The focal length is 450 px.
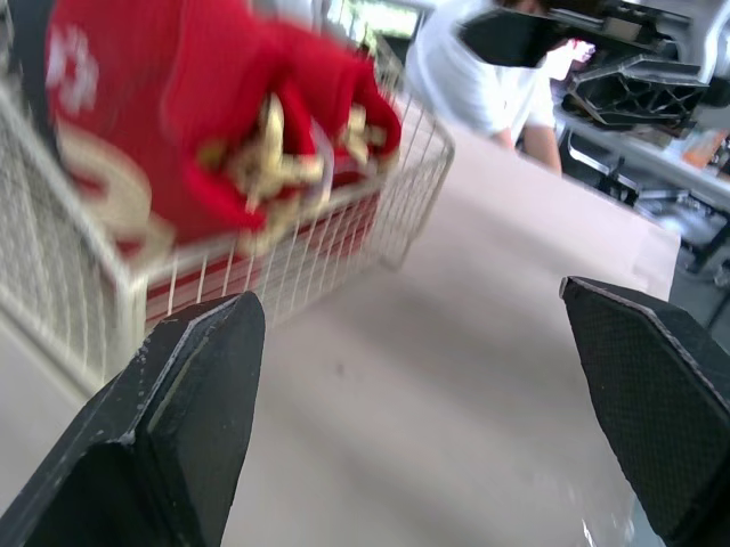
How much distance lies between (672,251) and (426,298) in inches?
15.66

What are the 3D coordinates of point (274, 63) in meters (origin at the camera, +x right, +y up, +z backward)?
(-0.030, 0.066, -0.140)

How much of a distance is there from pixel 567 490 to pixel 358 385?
0.389 feet

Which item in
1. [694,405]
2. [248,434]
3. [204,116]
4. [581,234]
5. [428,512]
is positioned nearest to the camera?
[694,405]

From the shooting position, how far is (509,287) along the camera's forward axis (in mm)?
370

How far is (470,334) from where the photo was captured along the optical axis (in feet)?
1.009

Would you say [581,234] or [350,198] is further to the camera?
[581,234]

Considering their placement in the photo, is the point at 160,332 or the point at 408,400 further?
the point at 408,400

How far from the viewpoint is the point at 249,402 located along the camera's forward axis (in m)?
0.085

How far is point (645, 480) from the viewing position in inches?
2.81

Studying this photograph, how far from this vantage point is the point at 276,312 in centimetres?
27.2

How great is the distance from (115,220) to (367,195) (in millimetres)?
129

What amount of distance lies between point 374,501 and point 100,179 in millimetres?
168

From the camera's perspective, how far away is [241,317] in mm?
83

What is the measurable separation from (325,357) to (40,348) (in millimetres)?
138

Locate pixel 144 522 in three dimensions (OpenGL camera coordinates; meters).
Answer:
(-0.029, -0.032, -0.057)

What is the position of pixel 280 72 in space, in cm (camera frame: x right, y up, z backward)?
(-2.9, 6.4, -14.3)

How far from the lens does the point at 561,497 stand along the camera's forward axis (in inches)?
8.74

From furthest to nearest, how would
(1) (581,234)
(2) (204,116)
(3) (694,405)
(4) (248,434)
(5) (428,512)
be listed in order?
(1) (581,234) > (5) (428,512) > (2) (204,116) > (4) (248,434) > (3) (694,405)

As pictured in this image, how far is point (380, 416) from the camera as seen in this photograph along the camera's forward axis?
23.2 cm

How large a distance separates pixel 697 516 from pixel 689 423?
0.042 ft

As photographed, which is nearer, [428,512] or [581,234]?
[428,512]

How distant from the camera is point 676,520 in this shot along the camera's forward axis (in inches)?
2.52
